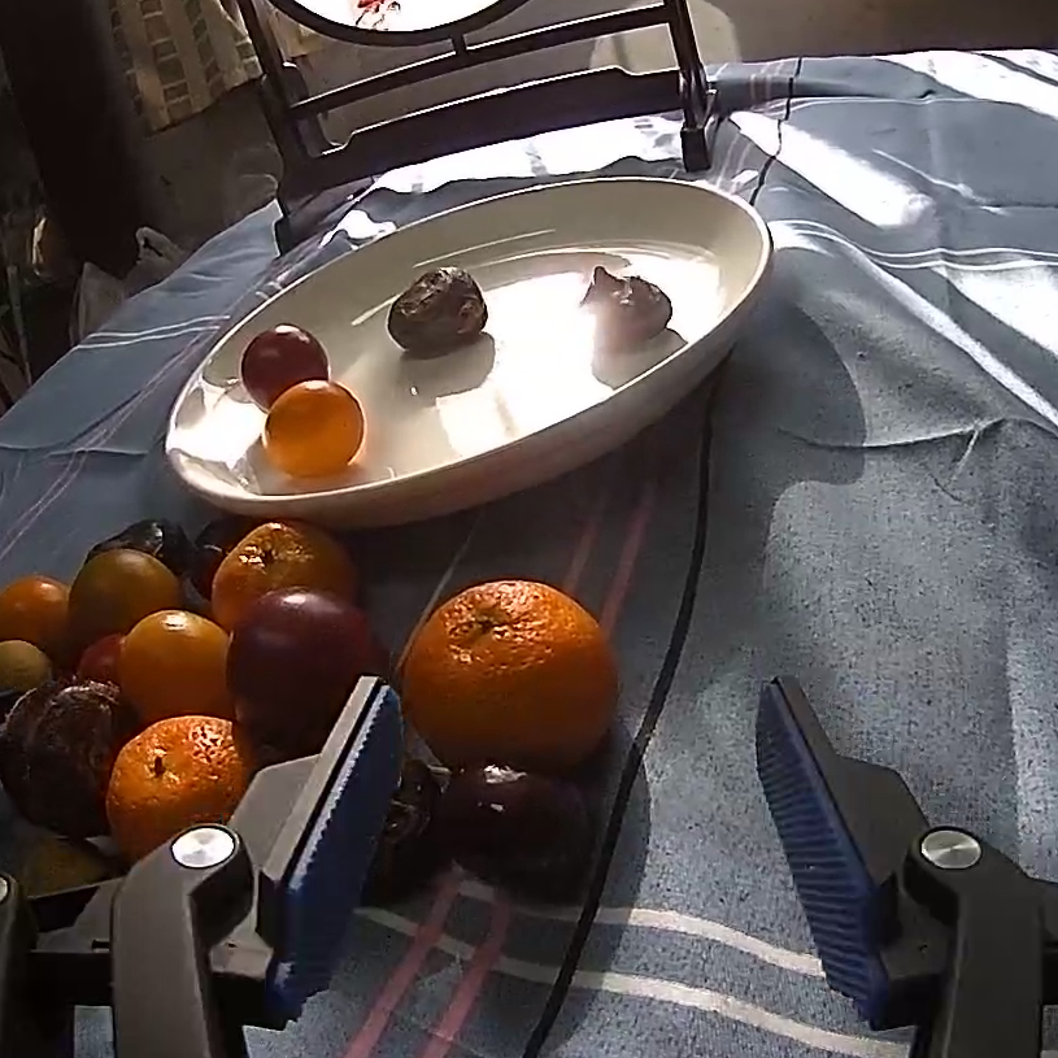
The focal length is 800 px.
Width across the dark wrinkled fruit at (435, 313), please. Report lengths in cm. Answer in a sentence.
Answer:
The physical width of the dark wrinkled fruit at (435, 313) comes out to 4.3 cm.
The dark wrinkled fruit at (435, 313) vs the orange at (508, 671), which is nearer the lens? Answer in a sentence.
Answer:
For the dark wrinkled fruit at (435, 313) versus the orange at (508, 671), closer to the camera is the orange.
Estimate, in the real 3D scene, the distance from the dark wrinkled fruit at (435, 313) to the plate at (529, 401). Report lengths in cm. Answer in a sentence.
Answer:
The straight-line distance between the dark wrinkled fruit at (435, 313) and the plate at (529, 401) is 7.4 cm.
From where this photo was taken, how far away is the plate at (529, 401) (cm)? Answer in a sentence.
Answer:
The z-distance from the camera to the plate at (529, 401) is 28.9 cm.
